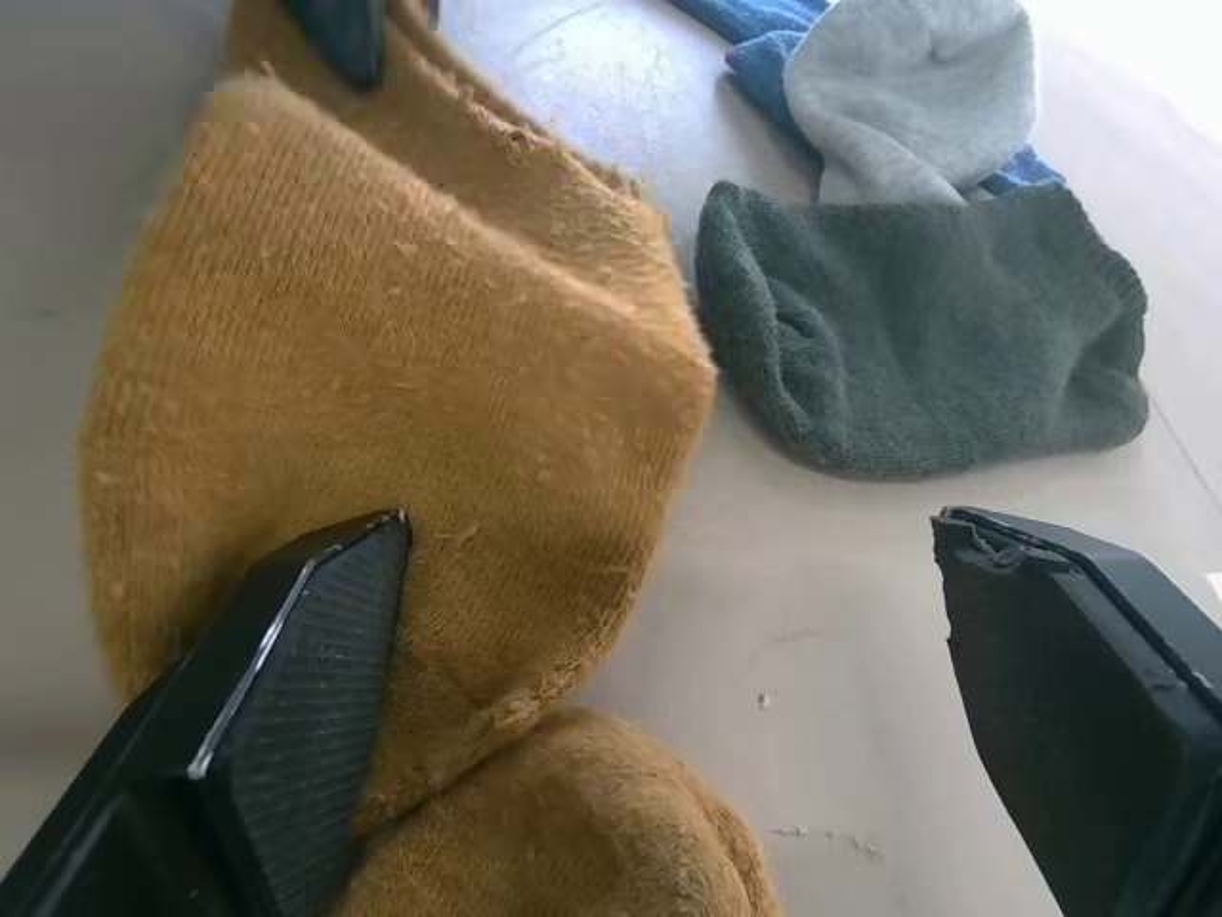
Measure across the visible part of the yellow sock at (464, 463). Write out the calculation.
True size ≈ 7.3 cm
Edges: (82, 508), (699, 436)
Size in the image = sqrt((699 - 82)^2 + (508 - 436)^2) = 621 px
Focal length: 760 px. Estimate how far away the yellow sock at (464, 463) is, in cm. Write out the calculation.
Depth = focal length * true size / size in the image = 760 * 7.3 / 621 = 8.9 cm
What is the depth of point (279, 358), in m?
0.088
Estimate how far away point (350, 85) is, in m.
0.138
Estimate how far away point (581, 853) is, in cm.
8.6
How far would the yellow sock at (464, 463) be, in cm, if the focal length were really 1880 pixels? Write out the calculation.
Depth = focal length * true size / size in the image = 1880 * 7.3 / 621 = 22.1 cm
